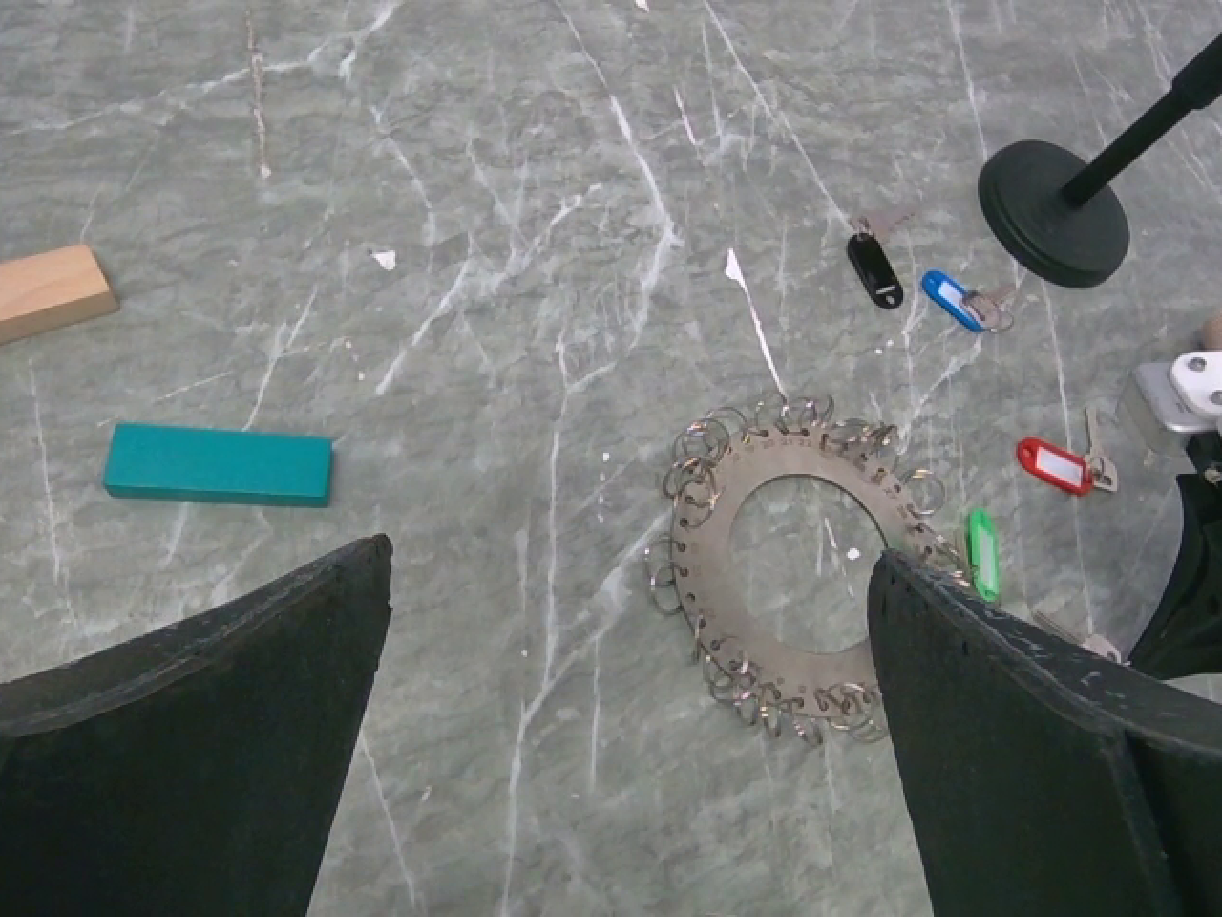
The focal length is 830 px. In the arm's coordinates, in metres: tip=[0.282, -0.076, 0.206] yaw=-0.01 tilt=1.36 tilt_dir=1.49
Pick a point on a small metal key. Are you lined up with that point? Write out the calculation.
Small metal key: pixel (1104, 472)
Spot straight below the gripper: (484, 724)
Error right in the picture ≈ 0.335 m
Error up in the picture ≈ 0.157 m
Picture right, in the arm's axes = (cos(yaw), sin(yaw)) = (cos(-0.01), sin(-0.01)) = (1.000, -0.010)
Picture up, in the arm's axes = (-sin(yaw), cos(yaw)) = (0.010, 1.000)
Move = error right · picture right + error up · picture up = 0.335 · (1.000, -0.010) + 0.157 · (0.010, 1.000) = (0.337, 0.154) m
Goal = tip + move = (0.282, -0.076) + (0.337, 0.154) = (0.619, 0.078) m
Length of the move = √(0.337² + 0.154²) = 0.371 m
Lined up (within 0.02 m)? 0.371 ≥ 0.02, so no
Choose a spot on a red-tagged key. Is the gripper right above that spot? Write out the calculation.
Red-tagged key: pixel (1047, 459)
Spot straight below the gripper: (484, 724)
Error right in the picture ≈ 0.293 m
Error up in the picture ≈ 0.158 m
Picture right, in the arm's axes = (cos(yaw), sin(yaw)) = (cos(-0.01), sin(-0.01)) = (1.000, -0.010)
Picture up, in the arm's axes = (-sin(yaw), cos(yaw)) = (0.010, 1.000)
Move = error right · picture right + error up · picture up = 0.293 · (1.000, -0.010) + 0.158 · (0.010, 1.000) = (0.295, 0.155) m
Goal = tip + move = (0.282, -0.076) + (0.295, 0.155) = (0.577, 0.079) m
Length of the move = √(0.295² + 0.155²) = 0.333 m
Lined up (within 0.02 m)? 0.333 ≥ 0.02, so no
